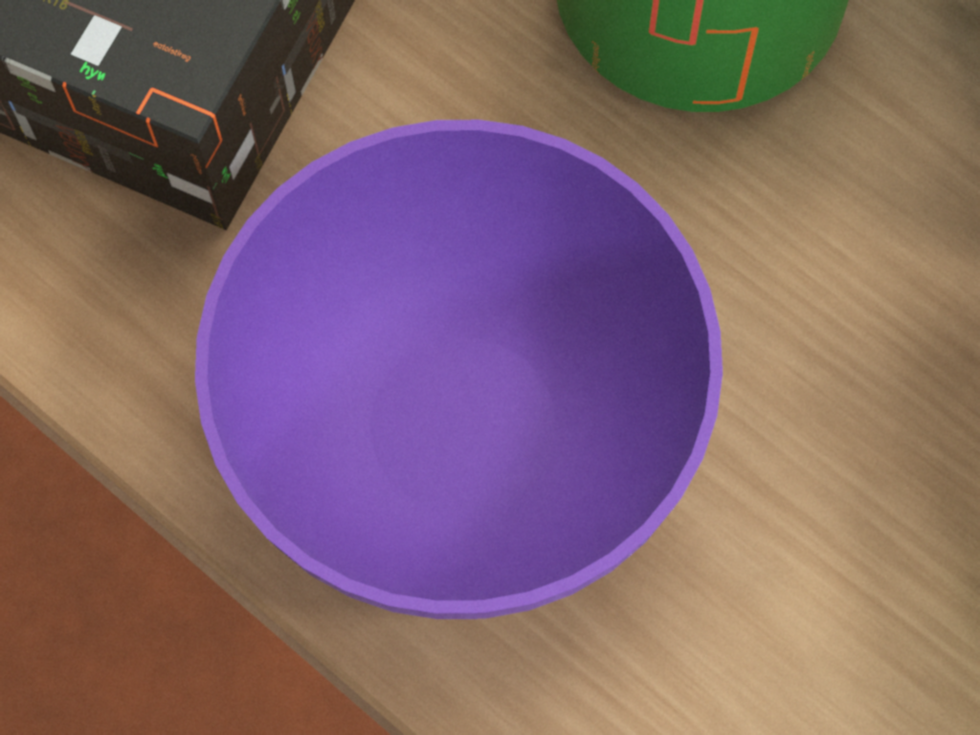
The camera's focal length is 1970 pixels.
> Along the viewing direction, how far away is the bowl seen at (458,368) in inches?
21.3
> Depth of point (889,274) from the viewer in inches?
21.8
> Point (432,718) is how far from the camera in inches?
20.2
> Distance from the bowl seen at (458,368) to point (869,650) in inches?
5.2
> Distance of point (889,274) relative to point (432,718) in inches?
7.0
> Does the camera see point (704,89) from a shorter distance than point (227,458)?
No.
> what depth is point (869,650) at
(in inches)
20.4
